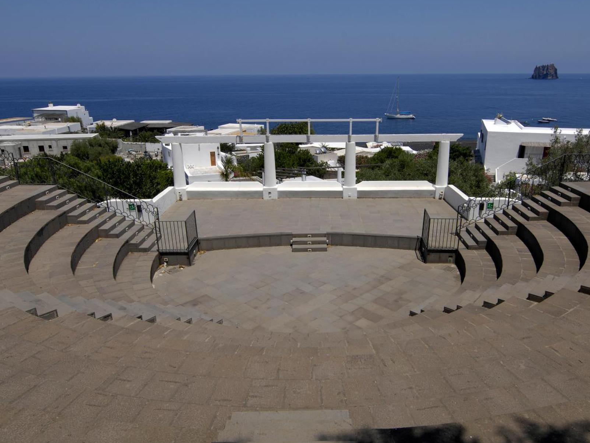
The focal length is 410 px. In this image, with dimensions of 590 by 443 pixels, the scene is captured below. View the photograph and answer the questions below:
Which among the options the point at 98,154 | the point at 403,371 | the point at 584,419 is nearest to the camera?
the point at 584,419

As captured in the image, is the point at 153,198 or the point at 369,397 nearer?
the point at 369,397

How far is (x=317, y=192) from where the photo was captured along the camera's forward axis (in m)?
16.4

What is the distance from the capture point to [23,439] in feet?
11.6

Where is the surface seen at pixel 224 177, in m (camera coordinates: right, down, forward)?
(-5.59, -3.53, 33.69)

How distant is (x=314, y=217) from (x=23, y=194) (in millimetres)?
8546

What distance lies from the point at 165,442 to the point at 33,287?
19.5 feet

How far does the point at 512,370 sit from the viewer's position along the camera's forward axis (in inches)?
173

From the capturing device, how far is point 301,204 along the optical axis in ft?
51.6

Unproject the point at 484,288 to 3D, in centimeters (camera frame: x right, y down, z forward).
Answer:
(428, 151, 907)

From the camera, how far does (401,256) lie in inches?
458

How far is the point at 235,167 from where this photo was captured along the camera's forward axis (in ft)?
128

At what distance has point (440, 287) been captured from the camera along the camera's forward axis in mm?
9885

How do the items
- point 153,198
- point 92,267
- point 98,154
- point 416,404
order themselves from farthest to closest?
point 98,154 > point 153,198 > point 92,267 > point 416,404

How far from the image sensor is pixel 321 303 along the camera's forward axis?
30.0 feet

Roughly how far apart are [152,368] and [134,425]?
3.96 ft

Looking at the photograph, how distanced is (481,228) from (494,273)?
94.4 inches

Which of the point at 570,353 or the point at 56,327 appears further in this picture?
the point at 56,327

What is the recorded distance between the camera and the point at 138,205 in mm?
13639

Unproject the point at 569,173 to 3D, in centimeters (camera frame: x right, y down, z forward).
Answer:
(1041, -181, 1502)

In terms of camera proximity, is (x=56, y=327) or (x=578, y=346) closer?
(x=578, y=346)

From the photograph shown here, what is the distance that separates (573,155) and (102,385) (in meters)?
16.9

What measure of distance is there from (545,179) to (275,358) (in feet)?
46.9
